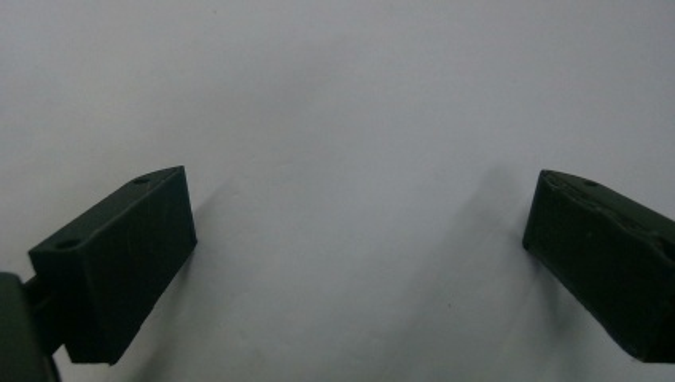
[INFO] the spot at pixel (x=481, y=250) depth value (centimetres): 9.8
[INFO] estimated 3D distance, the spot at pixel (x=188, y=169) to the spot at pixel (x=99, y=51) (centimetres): 6.1
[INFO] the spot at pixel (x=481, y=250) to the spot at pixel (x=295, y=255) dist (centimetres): 5.3
